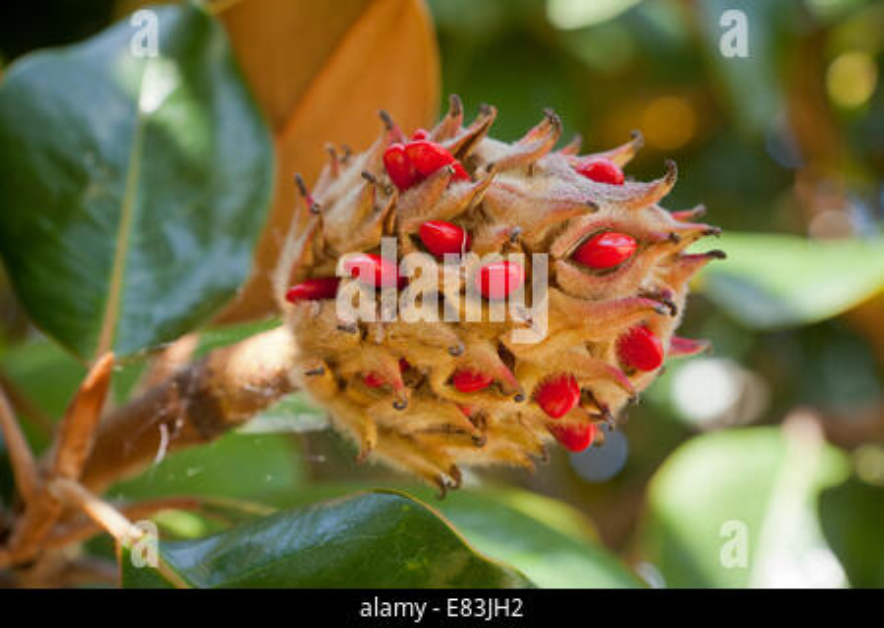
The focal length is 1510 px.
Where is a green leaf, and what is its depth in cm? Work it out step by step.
Pixel: (334, 550)
Edge pixels: (122, 562), (519, 574)
Size in pixels = sqrt((519 - 122)^2 + (574 - 562)^2) = 397 px
Physical size: about 8.2 cm
Depth = focal length * physical size / size in pixels = 1510 * 8.2 / 397 = 31.2 cm
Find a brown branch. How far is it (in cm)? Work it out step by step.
Pixel: (193, 407)
Edge pixels: (81, 477), (293, 348)
Size in pixels = sqrt((293 - 81)^2 + (477 - 348)^2) = 248 px
Physical size: about 5.7 cm
Depth = focal length * physical size / size in pixels = 1510 * 5.7 / 248 = 34.7 cm
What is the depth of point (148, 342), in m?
0.380
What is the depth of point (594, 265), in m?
0.302
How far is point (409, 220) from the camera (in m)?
0.302
